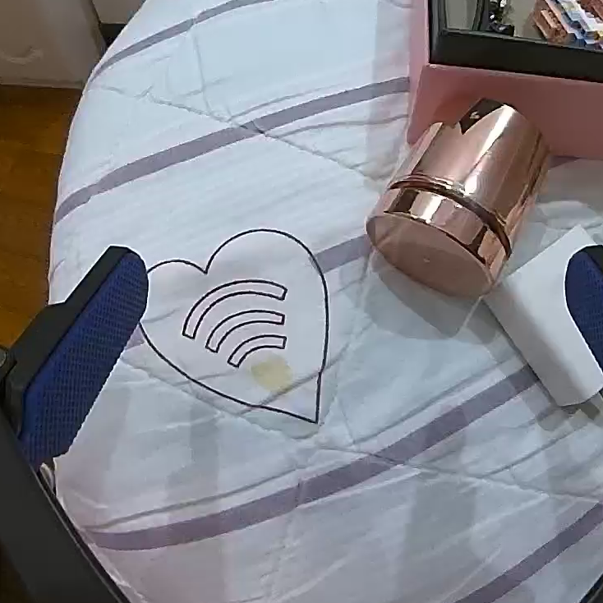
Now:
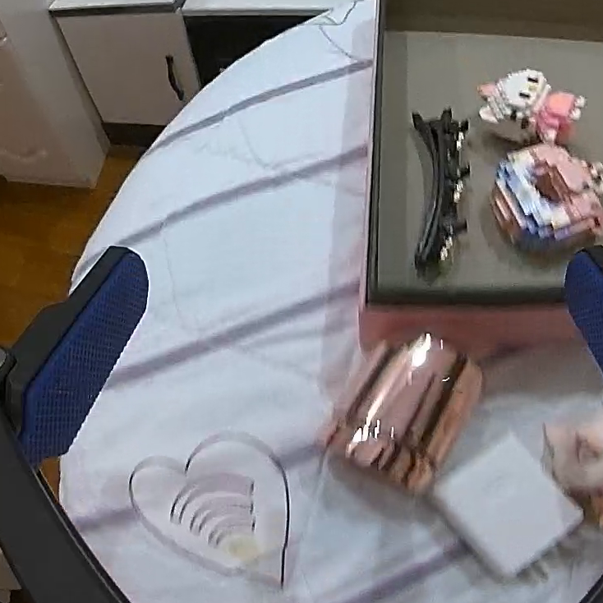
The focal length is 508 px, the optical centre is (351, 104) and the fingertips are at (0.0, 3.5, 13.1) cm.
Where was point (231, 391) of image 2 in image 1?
[262, 181]
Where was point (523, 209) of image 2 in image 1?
[570, 17]
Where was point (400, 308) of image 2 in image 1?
[462, 69]
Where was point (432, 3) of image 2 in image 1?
out of view
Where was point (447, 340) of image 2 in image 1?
[511, 106]
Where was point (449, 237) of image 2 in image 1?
[500, 31]
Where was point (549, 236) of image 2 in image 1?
[595, 44]
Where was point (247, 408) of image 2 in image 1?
[281, 200]
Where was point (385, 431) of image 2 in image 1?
[457, 193]
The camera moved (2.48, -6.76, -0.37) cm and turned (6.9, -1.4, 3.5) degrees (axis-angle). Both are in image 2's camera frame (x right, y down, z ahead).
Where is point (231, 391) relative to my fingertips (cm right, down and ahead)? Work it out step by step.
Match in image 1: (262, 181)
Lens distortion: too large to triangulate
Estimated depth ≈ 18.3 cm
Right of the camera ≈ -5.0 cm
Down from the camera ≈ 12.0 cm
From the fingertips = (right, down, depth) - fingertips = (-5.0, 12.0, 18.3) - (0.0, 3.5, 13.1) = (-5.0, 8.5, 5.2) cm
Is that point where the fingertips would close? no
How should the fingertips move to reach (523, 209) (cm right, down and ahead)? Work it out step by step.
Match in image 1: (570, 17)
Lens distortion: too large to triangulate
Estimated depth ≈ 21.8 cm
Right of the camera ≈ 7.8 cm
Down from the camera ≈ 4.7 cm
From the fingertips = (right, down, depth) - fingertips = (7.8, 4.7, 21.8) - (0.0, 3.5, 13.1) = (7.8, 1.2, 8.7) cm
Is that point where the fingertips would close? no
